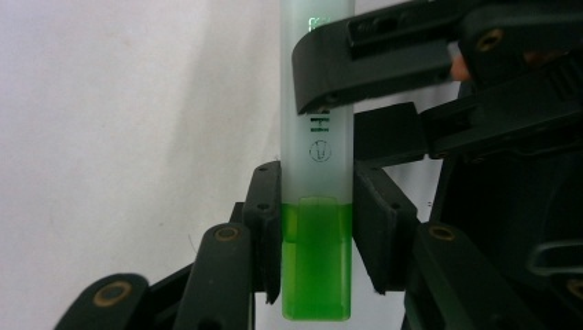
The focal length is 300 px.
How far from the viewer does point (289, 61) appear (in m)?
0.083

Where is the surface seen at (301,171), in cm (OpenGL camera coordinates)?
(0.3, -0.2, -8.2)

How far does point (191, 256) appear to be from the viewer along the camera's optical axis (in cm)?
15.0

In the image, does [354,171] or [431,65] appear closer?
[431,65]

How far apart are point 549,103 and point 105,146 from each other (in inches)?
7.33

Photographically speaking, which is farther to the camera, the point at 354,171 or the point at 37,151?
the point at 37,151

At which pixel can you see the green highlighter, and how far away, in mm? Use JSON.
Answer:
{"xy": [316, 171], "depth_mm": 82}

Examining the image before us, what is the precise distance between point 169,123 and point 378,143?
10.3 centimetres

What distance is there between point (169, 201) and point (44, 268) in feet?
0.205

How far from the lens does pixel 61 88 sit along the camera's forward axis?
0.467 ft

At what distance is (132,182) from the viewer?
147 mm

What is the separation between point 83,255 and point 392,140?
152mm

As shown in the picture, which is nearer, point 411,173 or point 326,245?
point 326,245

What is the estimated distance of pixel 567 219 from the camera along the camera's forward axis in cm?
21.0

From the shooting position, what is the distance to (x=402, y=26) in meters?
0.062

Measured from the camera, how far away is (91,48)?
14.6 cm

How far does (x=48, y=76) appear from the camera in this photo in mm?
142

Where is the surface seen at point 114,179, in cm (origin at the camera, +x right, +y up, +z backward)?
(-8.6, -0.7, -14.5)
